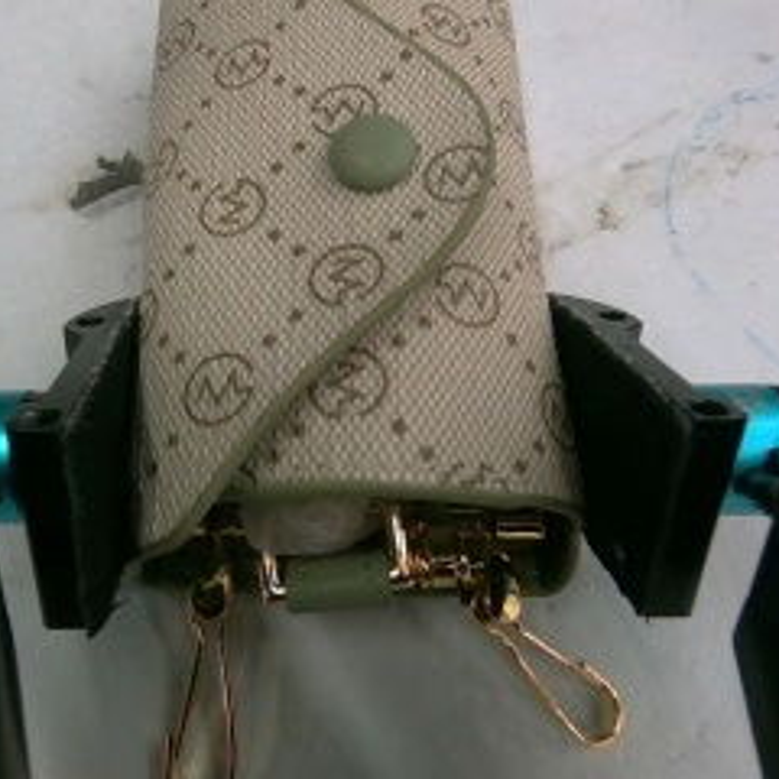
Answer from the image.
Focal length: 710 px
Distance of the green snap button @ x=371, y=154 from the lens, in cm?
8.1 centimeters
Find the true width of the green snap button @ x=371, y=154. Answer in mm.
10 millimeters
